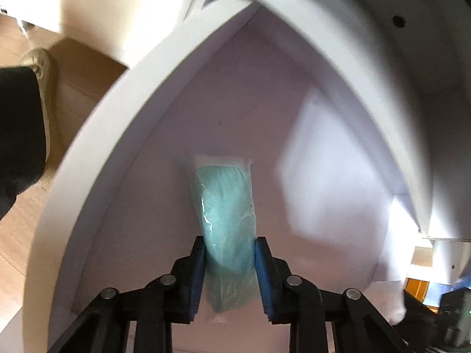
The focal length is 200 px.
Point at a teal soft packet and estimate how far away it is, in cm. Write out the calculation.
Pixel: (228, 203)
Endpoints: (202, 235), (256, 230)
Span in pixels = √((256 − 202)² + (235 − 230)²) = 54 px
True span ≈ 3.3 cm
Depth = focal length × true span ÷ span in pixels = 200 × 3.3 ÷ 54 = 12.2 cm
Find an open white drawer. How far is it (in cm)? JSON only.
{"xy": [118, 93], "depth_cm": 7.1}
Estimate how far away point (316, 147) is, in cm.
20.9
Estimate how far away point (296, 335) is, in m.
0.049
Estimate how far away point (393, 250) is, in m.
0.293
